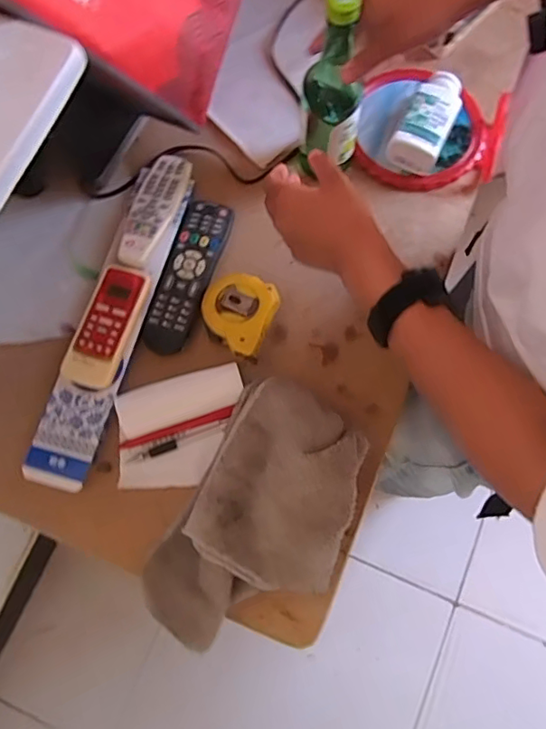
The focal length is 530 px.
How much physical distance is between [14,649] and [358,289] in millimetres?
1211

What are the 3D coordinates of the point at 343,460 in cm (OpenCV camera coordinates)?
(6.3, 8.7, 47.9)

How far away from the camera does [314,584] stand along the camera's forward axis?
485 mm

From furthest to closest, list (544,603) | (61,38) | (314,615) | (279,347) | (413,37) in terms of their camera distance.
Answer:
(544,603), (279,347), (314,615), (413,37), (61,38)

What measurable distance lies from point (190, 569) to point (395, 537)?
2.833 ft

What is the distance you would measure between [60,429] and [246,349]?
0.207 m

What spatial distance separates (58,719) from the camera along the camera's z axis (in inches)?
51.13

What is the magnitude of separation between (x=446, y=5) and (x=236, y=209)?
0.285 metres

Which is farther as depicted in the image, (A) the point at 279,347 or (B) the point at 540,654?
(B) the point at 540,654

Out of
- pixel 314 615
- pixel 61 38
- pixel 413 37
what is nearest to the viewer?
pixel 61 38

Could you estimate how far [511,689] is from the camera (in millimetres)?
1207

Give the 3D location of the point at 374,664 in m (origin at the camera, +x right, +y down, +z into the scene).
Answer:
(0.232, 0.683, 1.209)

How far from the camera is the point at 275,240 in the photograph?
0.624 metres

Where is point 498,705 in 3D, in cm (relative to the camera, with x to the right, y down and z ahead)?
(50.8, 76.7, 119.5)

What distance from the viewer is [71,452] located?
536mm

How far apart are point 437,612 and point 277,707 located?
44.4cm

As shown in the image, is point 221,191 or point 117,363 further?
point 221,191

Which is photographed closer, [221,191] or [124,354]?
[124,354]

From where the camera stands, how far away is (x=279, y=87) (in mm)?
688

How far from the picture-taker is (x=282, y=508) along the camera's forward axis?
1.517ft

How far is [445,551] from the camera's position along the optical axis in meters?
1.240

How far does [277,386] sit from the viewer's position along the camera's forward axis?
51.6cm

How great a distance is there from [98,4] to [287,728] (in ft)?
4.592
